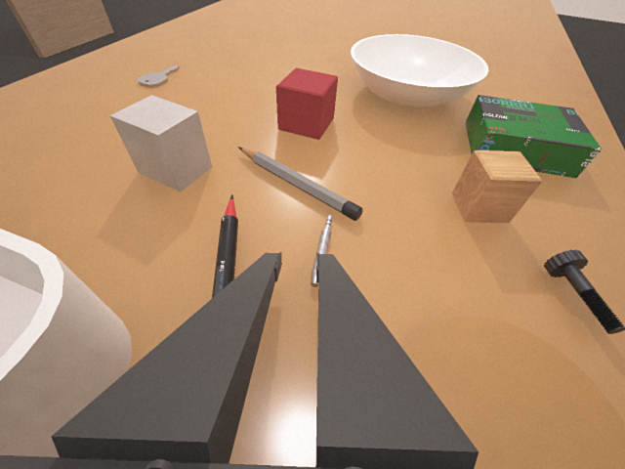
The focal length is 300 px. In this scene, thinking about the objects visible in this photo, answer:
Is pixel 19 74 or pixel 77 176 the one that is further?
pixel 19 74

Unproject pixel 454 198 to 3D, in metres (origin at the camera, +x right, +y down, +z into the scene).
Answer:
(0.103, -0.026, 0.219)

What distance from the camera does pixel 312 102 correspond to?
0.24 meters

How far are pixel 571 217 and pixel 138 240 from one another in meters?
0.29

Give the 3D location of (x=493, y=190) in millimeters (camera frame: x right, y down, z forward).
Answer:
(110, -27, 183)

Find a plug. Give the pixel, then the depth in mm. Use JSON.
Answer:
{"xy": [321, 248], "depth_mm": 177}

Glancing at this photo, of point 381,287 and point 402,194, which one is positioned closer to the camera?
point 381,287

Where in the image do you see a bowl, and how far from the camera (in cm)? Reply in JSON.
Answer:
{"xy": [417, 68], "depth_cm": 35.0}

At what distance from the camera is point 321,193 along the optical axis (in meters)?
0.20

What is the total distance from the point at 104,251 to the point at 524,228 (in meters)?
0.27

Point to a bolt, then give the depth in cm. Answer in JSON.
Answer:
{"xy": [571, 271], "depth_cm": 16.7}

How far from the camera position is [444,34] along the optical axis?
46.8 cm

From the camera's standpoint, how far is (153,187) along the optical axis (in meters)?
0.21

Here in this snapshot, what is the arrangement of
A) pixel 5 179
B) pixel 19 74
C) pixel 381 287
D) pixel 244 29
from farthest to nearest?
pixel 19 74 > pixel 244 29 > pixel 5 179 > pixel 381 287

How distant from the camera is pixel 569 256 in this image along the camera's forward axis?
0.547ft

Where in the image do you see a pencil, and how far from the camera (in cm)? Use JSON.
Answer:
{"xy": [305, 185], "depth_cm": 21.1}

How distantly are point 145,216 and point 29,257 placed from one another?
9.2cm

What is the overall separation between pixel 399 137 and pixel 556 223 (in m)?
0.14

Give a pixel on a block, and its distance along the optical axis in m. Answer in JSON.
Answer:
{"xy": [164, 141], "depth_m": 0.184}

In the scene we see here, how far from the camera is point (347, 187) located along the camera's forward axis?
0.736 ft

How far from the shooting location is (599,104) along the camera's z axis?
333 mm

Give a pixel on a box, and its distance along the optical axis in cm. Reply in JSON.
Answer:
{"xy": [532, 134], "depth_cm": 23.0}

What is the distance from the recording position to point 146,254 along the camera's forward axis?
0.582ft
